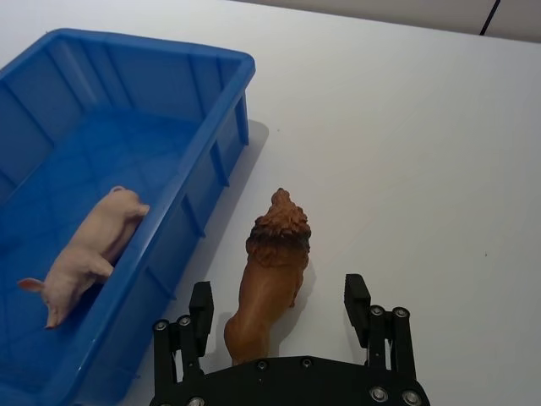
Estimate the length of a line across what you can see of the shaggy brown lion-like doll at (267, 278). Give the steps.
True span ≈ 3.1 cm
Opposite edges: (243, 273), (300, 287)
Span in the image = sqrt((300 - 243)^2 + (287 - 273)^2) = 59 px
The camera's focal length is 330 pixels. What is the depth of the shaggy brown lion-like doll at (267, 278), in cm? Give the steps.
Depth = focal length * true span / span in the image = 330 * 3.1 / 59 = 17.3 cm
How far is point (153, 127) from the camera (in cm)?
30.0
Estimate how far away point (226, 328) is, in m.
0.156
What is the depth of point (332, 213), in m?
0.249
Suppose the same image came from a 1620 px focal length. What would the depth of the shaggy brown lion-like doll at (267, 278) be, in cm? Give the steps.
Depth = focal length * true span / span in the image = 1620 * 3.1 / 59 = 85.1 cm
